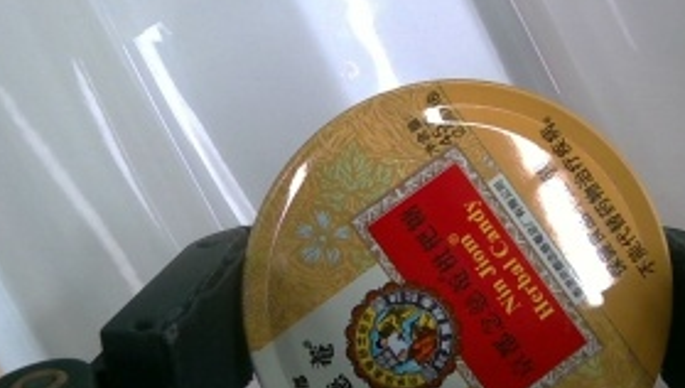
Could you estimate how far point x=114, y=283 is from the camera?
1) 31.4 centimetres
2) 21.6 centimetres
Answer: 2) 21.6 centimetres
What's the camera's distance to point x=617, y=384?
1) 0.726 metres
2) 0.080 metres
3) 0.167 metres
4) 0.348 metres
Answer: 2) 0.080 metres
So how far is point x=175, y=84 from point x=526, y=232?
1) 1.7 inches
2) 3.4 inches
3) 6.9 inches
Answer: 3) 6.9 inches
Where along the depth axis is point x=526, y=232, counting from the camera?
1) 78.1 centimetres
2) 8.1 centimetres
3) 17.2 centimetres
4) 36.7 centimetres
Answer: 2) 8.1 centimetres
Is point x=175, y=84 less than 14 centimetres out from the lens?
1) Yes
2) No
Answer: 2) No
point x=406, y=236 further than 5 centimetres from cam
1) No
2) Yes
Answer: 2) Yes
